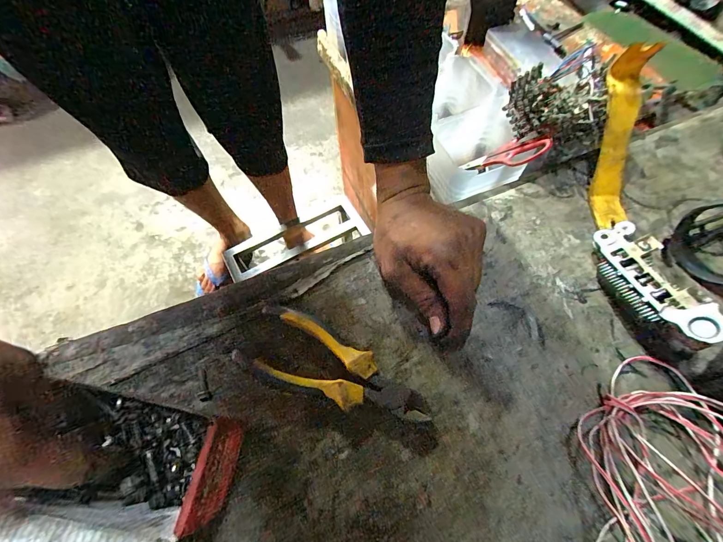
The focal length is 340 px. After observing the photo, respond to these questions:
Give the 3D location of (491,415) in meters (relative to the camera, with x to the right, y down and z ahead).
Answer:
(0.099, 0.111, 0.259)

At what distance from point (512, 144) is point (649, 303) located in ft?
0.67

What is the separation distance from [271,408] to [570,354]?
0.804 ft

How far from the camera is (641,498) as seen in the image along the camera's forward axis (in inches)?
9.00

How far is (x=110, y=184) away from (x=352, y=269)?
1206 mm

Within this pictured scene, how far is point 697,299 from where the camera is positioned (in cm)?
25.4

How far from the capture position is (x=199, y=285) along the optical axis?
92.4 cm

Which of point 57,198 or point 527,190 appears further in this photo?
point 57,198

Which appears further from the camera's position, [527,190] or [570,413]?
[527,190]

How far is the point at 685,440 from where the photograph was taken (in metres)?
0.25

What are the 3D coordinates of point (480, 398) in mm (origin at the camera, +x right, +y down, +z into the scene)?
(92, 99, 264)

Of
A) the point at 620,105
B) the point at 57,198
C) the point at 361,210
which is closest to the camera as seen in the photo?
the point at 620,105

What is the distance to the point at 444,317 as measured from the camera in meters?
0.27

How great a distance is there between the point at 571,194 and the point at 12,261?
143.3 cm

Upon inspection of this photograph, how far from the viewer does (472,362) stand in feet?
0.91

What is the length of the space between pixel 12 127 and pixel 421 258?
5.905 ft

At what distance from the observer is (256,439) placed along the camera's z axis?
256 mm

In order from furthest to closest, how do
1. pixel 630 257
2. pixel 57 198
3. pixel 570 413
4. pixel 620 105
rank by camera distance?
pixel 57 198 > pixel 620 105 > pixel 630 257 > pixel 570 413

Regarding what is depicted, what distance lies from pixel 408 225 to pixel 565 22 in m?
0.65

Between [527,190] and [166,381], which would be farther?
[527,190]

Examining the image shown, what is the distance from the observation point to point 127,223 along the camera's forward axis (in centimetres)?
106.2

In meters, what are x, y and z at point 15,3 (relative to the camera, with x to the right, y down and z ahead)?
(-0.586, -0.452, 0.572)

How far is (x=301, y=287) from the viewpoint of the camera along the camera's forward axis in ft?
1.02
